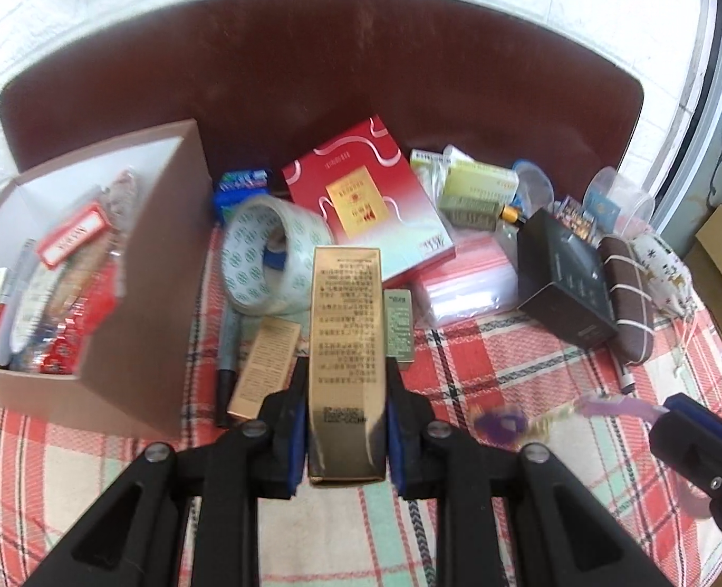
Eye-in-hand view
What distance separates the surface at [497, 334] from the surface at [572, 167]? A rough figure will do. Approximately 28 cm
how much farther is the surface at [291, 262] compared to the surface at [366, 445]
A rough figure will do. Approximately 12 cm
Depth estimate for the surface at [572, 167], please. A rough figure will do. Approximately 35 cm
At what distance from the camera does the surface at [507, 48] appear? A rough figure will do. Approximately 23 cm
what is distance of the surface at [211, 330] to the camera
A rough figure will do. Approximately 24 cm
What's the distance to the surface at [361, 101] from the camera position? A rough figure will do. Approximately 27 cm
